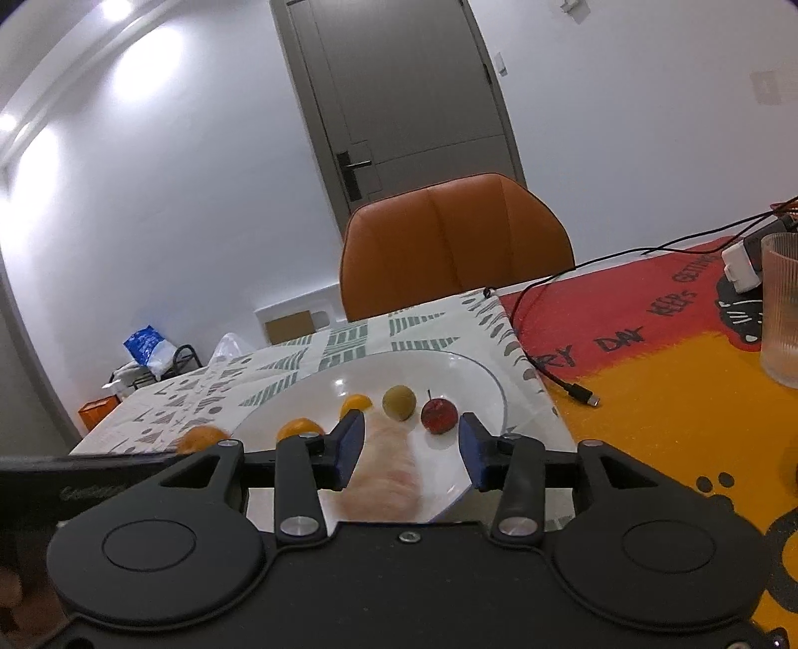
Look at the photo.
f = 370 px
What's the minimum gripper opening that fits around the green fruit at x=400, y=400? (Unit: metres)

0.025 metres

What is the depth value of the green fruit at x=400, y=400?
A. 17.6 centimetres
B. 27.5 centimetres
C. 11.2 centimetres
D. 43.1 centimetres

B.

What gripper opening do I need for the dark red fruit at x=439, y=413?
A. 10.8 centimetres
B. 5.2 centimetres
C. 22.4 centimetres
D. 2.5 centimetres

D.

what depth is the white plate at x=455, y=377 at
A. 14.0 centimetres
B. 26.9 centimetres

B.

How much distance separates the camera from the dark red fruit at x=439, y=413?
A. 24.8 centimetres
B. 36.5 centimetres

A.

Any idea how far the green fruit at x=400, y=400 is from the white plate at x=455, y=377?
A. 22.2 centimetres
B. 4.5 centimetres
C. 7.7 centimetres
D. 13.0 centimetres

B.

